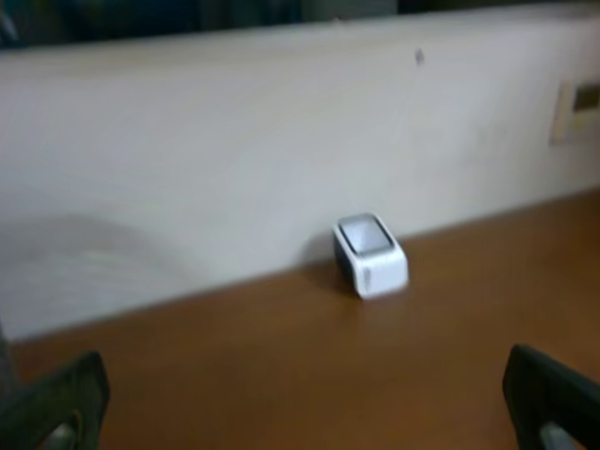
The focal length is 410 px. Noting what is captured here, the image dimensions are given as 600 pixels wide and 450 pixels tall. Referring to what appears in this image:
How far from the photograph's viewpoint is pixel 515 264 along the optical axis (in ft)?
2.266

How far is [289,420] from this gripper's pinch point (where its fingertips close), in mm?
405

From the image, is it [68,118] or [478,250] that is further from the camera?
[478,250]

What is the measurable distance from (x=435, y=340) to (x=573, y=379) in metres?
0.507

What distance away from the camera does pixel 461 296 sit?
623 millimetres

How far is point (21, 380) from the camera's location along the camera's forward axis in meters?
0.541

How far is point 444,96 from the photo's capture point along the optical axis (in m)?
0.715

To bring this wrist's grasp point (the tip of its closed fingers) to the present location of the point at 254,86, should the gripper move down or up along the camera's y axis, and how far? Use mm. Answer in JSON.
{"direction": "up", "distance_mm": 237}

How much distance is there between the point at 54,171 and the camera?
1.822 feet

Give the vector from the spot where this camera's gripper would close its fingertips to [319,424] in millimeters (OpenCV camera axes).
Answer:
(21, 187, 351)

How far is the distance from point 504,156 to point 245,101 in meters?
0.546

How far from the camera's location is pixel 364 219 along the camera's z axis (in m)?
0.690

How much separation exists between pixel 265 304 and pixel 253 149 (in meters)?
0.245

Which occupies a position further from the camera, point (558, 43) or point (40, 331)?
point (558, 43)

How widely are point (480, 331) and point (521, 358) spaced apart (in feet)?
1.704

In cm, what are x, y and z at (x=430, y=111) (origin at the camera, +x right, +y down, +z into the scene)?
(23.3, -20.2, 71.7)

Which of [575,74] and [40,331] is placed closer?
[40,331]

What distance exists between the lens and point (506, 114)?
77.8 cm

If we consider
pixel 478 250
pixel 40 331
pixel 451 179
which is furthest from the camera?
pixel 451 179

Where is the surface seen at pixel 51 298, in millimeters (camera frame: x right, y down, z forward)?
(-378, 111, 621)

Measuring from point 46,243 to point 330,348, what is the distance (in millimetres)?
432

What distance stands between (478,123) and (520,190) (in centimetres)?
21.8

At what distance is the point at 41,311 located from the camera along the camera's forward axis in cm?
62.4

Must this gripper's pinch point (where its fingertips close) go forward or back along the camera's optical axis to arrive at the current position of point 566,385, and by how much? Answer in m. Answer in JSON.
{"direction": "back", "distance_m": 0.023}

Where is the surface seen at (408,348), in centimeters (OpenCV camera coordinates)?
(14.4, 16.4, 53.7)

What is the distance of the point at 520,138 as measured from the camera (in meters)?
0.814

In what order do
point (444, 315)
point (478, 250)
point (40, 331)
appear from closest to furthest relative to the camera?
point (444, 315) → point (40, 331) → point (478, 250)
